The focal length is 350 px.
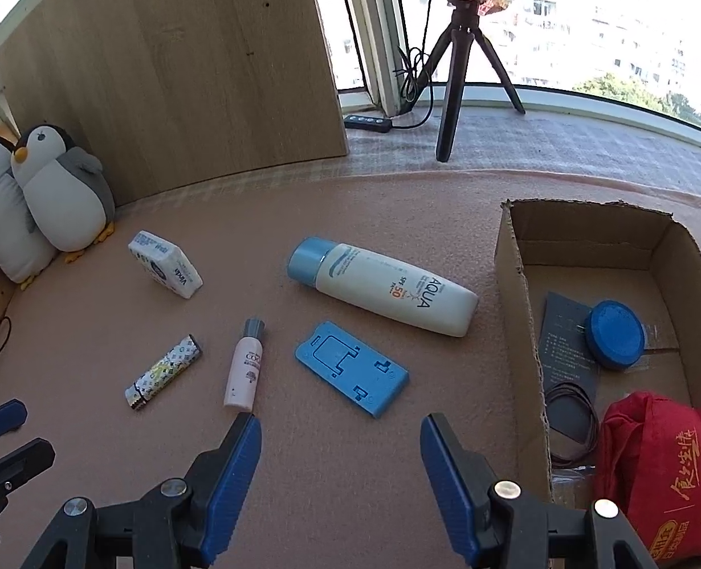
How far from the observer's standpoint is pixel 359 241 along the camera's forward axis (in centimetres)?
30.8

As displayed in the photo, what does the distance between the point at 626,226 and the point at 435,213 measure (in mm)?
172

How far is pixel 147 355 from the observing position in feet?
0.904

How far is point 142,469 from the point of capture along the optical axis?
0.685 ft

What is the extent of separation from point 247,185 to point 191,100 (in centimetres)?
13.7

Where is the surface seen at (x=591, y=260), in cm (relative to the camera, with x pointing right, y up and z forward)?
(19.5, 2.6, 23.8)

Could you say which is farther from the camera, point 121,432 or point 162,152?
point 162,152

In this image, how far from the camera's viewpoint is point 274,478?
195 mm

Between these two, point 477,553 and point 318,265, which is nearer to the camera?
point 477,553

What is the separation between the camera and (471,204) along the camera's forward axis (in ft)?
1.032

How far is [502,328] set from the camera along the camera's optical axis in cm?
23.2

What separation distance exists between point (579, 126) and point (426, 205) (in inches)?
12.47

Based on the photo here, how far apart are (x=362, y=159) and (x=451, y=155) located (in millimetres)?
102

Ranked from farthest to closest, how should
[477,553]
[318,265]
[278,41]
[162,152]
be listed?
[162,152] → [278,41] → [318,265] → [477,553]

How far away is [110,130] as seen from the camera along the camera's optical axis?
1.268 feet

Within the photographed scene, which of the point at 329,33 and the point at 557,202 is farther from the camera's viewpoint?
the point at 329,33

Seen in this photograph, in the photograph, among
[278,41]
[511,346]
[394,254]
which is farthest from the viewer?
[278,41]

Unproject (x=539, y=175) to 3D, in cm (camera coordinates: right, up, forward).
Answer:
(20.1, 12.2, 32.8)

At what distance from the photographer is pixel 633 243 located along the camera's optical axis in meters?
0.219

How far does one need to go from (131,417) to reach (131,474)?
0.165 feet

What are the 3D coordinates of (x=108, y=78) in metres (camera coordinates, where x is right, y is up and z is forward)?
(-0.317, 0.295, 0.331)

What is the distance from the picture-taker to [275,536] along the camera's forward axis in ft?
0.560

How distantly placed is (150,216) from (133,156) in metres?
0.101
